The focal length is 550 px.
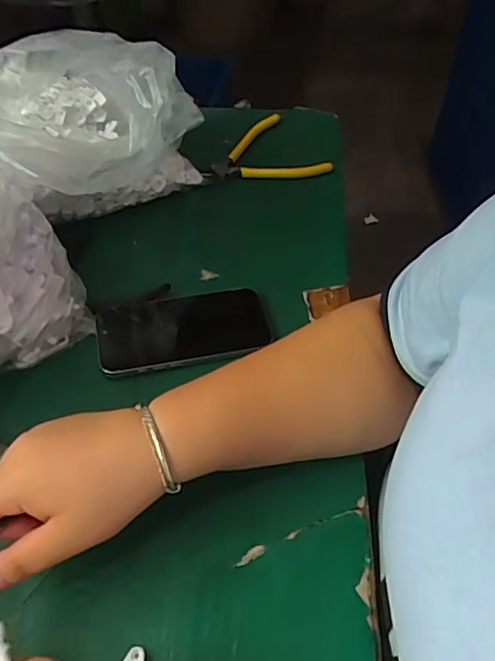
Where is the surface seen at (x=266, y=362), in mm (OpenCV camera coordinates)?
(13, 22, 369)

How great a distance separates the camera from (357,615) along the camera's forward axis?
35.7cm

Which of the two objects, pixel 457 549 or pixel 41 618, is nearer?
pixel 457 549

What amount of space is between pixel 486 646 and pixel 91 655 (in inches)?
9.53

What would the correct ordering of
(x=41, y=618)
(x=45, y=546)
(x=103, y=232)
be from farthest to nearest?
(x=103, y=232) → (x=41, y=618) → (x=45, y=546)

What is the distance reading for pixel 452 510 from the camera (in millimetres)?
228

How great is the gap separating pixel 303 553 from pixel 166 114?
0.360 m

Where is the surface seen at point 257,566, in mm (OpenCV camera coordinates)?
(7, 158, 370)

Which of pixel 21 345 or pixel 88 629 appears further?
pixel 21 345

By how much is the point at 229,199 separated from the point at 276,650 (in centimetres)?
44.9

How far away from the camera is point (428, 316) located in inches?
12.95

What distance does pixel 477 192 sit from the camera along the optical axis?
5.854 feet

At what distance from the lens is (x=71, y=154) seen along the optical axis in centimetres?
40.8

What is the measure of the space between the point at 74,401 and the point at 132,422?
12.2 centimetres

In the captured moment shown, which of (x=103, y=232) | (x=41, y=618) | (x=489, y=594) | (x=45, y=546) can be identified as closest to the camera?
(x=489, y=594)

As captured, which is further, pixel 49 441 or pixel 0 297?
pixel 0 297

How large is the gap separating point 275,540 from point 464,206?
1.656 metres

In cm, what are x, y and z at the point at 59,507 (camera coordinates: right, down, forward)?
(-10.7, 10.1, 31.7)

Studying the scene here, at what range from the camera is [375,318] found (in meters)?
0.393

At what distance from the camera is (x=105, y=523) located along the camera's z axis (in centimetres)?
32.3

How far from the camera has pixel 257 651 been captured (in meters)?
0.339

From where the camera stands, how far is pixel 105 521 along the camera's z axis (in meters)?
0.324

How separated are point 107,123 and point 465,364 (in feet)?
1.354
